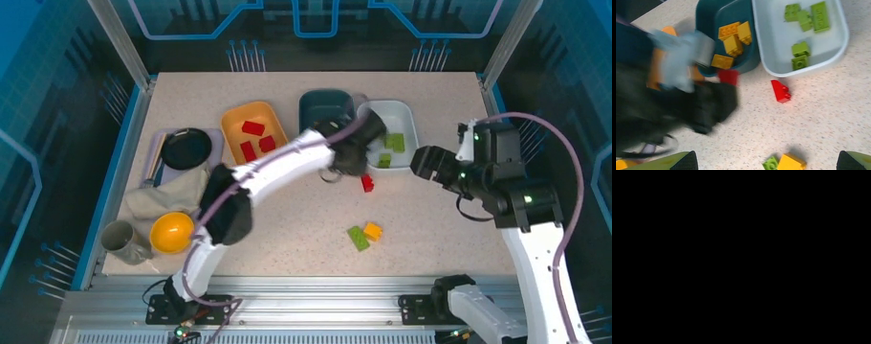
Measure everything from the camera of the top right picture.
In the wrist view, how should the gripper be shifted to sit in line with the orange-yellow brick at (791, 165)?
(A) right: 47 mm, then up: 201 mm
(B) left: 47 mm, then up: 201 mm
(C) right: 47 mm, then down: 201 mm
(D) left: 47 mm, then down: 201 mm
Answer: (C)
Estimate the distance from the fingertips to the loose red brick at (780, 91).
(A) 466 mm
(B) 288 mm
(C) 178 mm
Answer: (B)
find the forward offset of the orange-yellow brick at (791, 165) from the fingertips along the tool axis
(A) 678 mm
(B) 1328 mm
(C) 347 mm
(D) 177 mm
Answer: (D)
